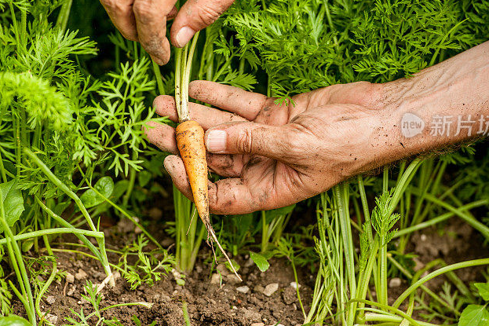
The longest measurement of the carrot at (193, 142) is around 18.5 centimetres.
The carrot at (193, 142) is approximately 2.0 centimetres in width.
